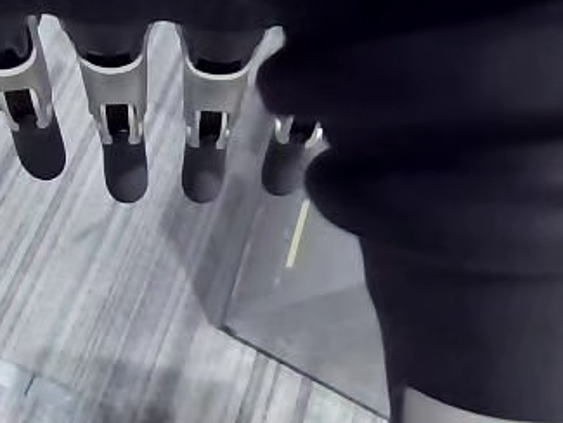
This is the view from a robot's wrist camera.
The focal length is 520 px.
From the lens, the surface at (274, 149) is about 5.7 in away.
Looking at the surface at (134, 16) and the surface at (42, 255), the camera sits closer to the surface at (134, 16).
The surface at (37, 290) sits 22.2 in from the camera.
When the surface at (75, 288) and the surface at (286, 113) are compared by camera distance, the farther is the surface at (75, 288).
